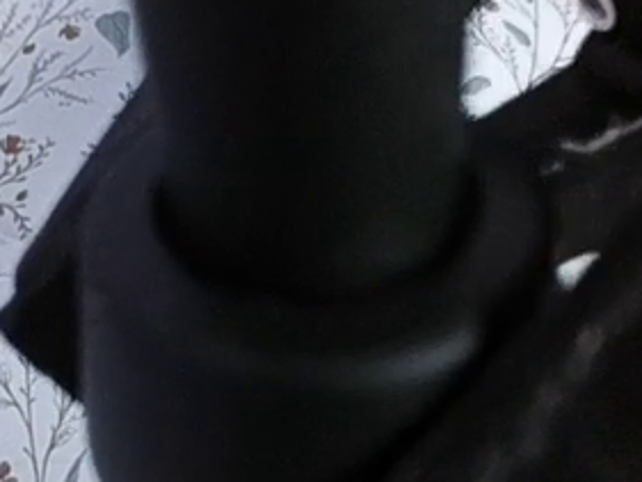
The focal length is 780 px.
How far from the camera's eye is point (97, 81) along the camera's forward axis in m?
0.386

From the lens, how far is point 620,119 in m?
0.074

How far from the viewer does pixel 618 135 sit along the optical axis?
2.89 inches

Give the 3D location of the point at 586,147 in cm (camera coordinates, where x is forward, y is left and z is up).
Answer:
(7.3, -2.6, 0.9)

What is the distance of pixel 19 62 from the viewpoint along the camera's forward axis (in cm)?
38.3

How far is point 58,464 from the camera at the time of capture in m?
0.295

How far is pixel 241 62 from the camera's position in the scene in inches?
1.51

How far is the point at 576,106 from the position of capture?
75 millimetres

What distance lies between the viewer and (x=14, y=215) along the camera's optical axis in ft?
1.122

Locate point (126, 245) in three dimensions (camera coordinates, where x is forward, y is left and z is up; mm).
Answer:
(41, 11, 0)

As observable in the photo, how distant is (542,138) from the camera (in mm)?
73

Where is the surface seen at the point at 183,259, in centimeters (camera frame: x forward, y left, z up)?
(4.1, 0.7, -0.1)
